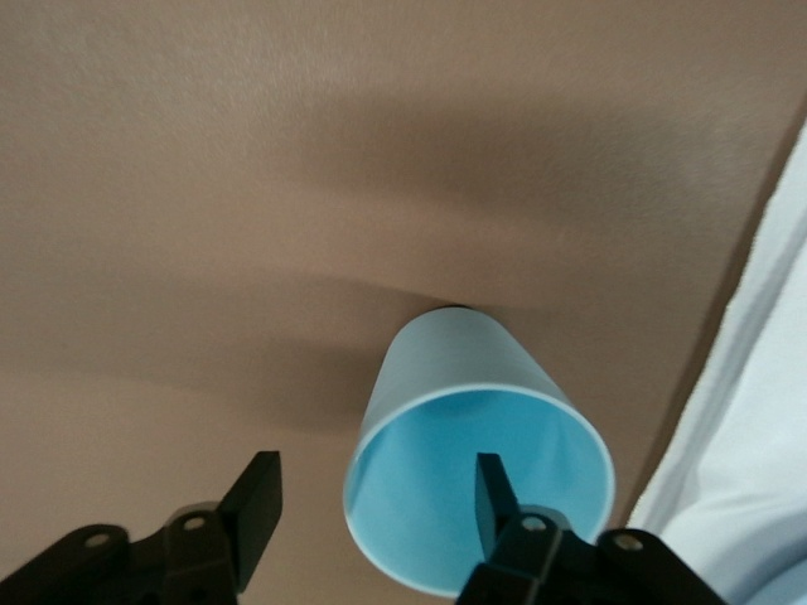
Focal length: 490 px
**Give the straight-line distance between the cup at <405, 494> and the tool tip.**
14 mm

